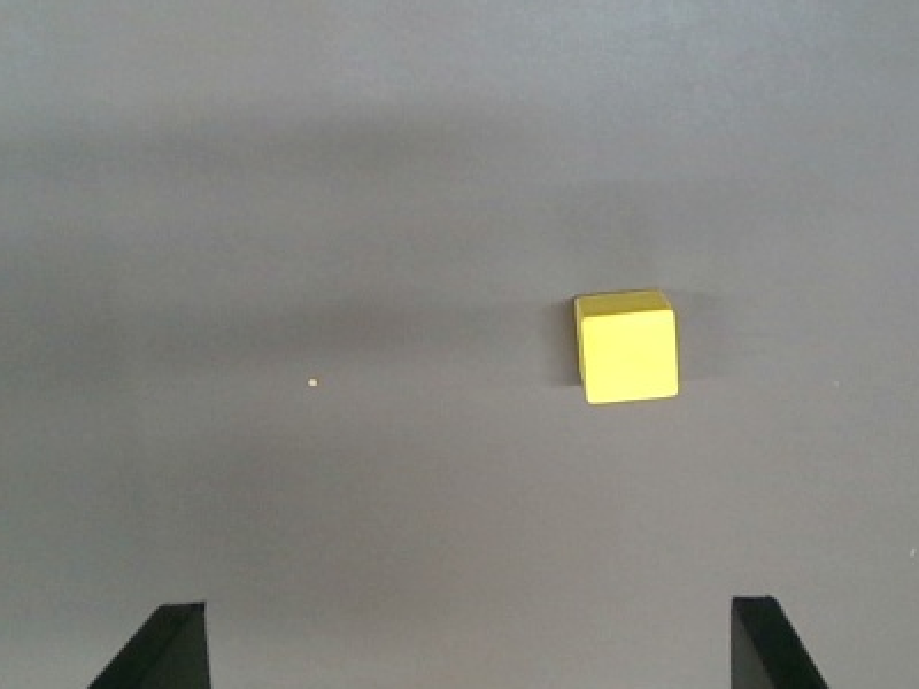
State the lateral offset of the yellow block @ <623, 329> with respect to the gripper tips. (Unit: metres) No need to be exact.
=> From here, 0.06m right.
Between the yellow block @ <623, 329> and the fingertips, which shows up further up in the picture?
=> The yellow block @ <623, 329> is further up in the picture.
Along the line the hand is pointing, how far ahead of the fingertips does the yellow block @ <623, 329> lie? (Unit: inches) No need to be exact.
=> Approximately 12in.
